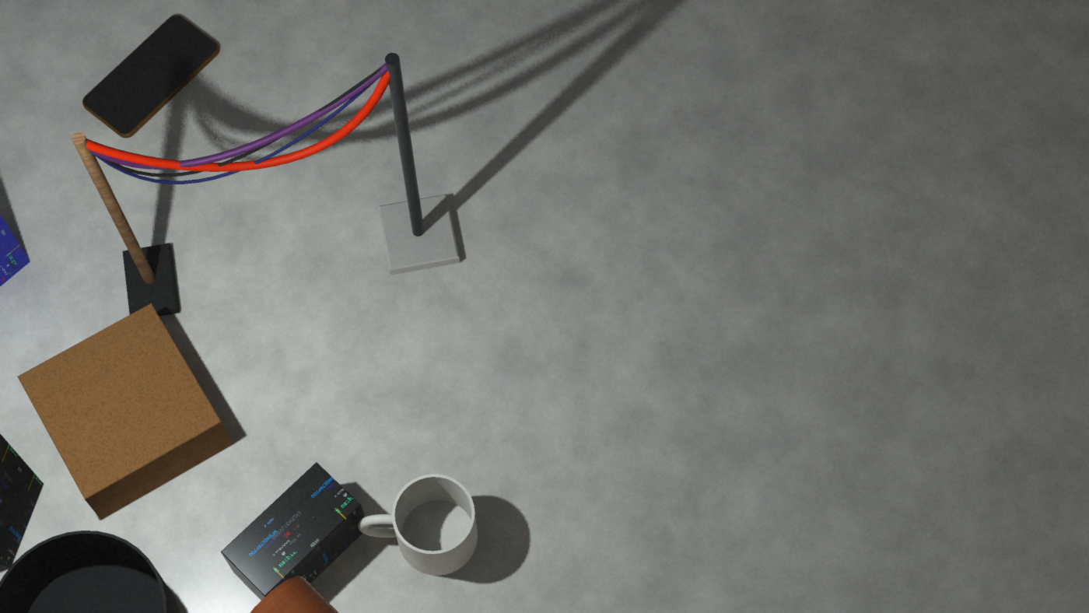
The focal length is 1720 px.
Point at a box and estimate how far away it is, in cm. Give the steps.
Pixel: (124, 411)
Opposite edges: (85, 339), (165, 482)
Apparent span = √((165 - 85)² + (482 - 339)²) = 164 px
True span ≈ 16.9 cm
Depth = focal length · true span / apparent span = 1720 · 16.9 / 164 = 177.2 cm
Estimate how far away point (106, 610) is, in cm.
172.9
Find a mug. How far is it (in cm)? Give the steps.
Pixel: (430, 524)
Opposite edges: (395, 497), (474, 551)
Apparent span = √((474 - 395)² + (551 - 497)²) = 96 px
True span ≈ 9.5 cm
Depth = focal length · true span / apparent span = 1720 · 9.5 / 96 = 170.2 cm
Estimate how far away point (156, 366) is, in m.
1.762
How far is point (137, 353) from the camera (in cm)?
176.7
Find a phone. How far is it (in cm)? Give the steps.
Pixel: (150, 76)
Opposite edges: (102, 122), (199, 29)
Apparent span = √((199 - 102)² + (122 - 29)²) = 134 px
True span ≈ 15.7 cm
Depth = focal length · true span / apparent span = 1720 · 15.7 / 134 = 201.5 cm
